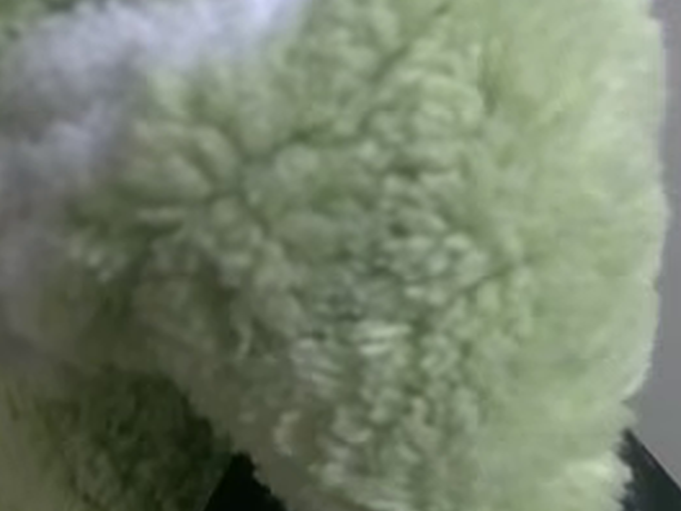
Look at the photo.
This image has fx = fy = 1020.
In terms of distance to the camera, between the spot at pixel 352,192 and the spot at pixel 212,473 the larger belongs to the spot at pixel 212,473.
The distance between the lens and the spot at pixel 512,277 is 58 millimeters.
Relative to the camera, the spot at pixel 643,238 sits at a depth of 65 millimeters.
